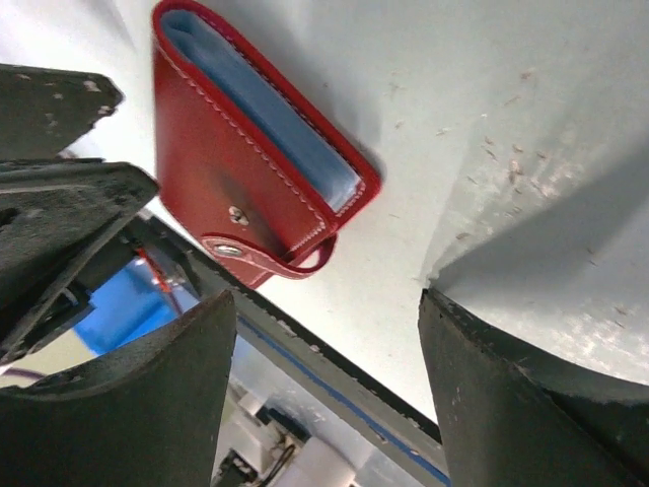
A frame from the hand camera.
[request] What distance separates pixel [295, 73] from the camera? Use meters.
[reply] About 0.114 m from the camera.
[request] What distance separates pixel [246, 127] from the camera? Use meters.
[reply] About 0.115 m from the camera.
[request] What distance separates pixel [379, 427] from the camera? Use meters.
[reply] About 0.310 m from the camera.
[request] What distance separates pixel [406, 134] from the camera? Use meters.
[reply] About 0.103 m from the camera.
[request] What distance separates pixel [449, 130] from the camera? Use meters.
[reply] About 0.093 m from the camera.
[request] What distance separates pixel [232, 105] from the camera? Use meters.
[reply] About 0.115 m from the camera.
